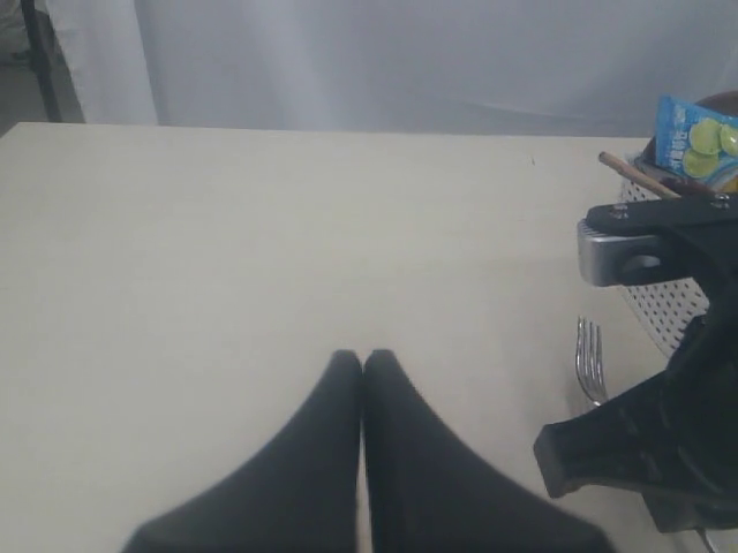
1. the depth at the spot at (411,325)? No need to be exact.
40 centimetres
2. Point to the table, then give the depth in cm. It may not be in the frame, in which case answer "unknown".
(230,229), 49 centimetres
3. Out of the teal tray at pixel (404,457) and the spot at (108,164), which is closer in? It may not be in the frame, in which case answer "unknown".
unknown
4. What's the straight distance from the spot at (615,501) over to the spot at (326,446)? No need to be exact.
27 centimetres
